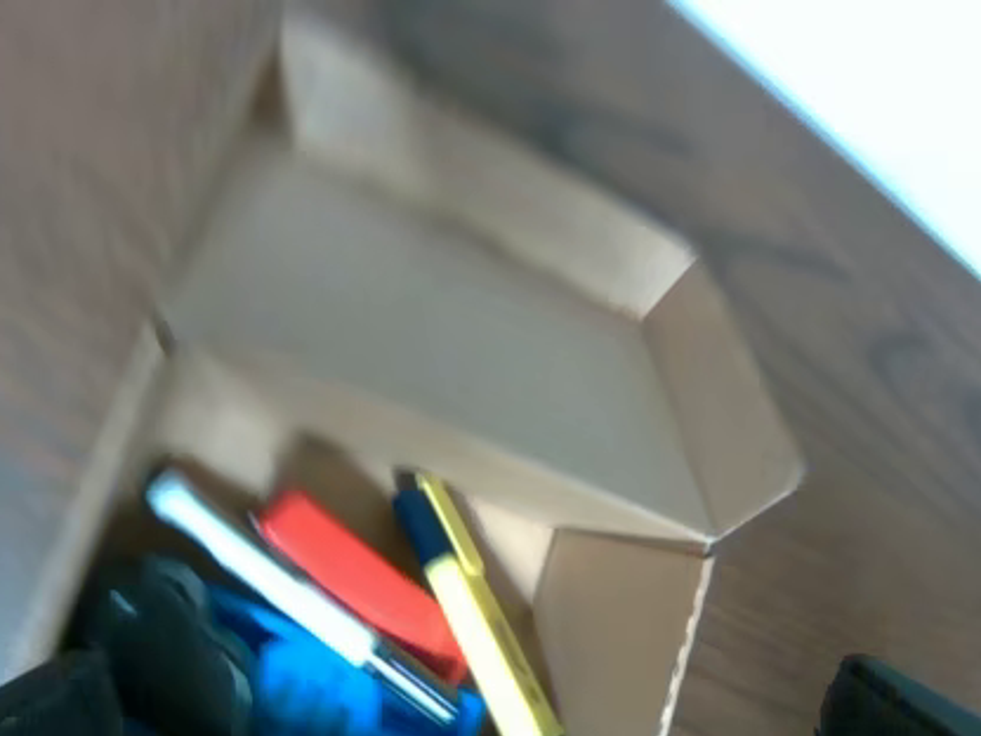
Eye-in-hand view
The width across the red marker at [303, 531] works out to 0.02 metres.
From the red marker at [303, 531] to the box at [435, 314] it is 0.09 metres.
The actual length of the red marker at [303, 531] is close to 0.10 metres.
